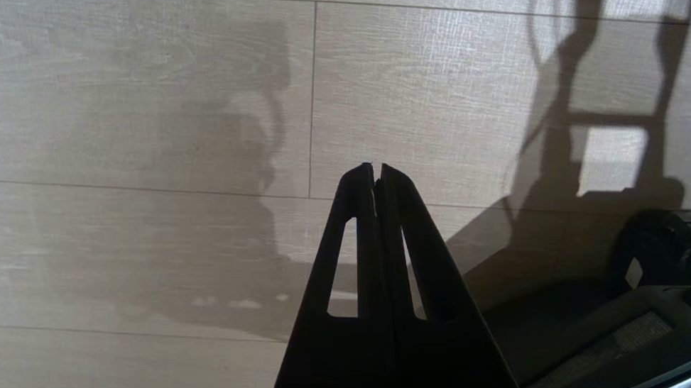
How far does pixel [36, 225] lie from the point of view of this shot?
Somewhere near 52.3 cm.
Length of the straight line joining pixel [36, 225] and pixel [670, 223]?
I get 67.6 cm.
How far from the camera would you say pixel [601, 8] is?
About 43.4 cm.
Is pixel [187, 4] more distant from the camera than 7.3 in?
yes
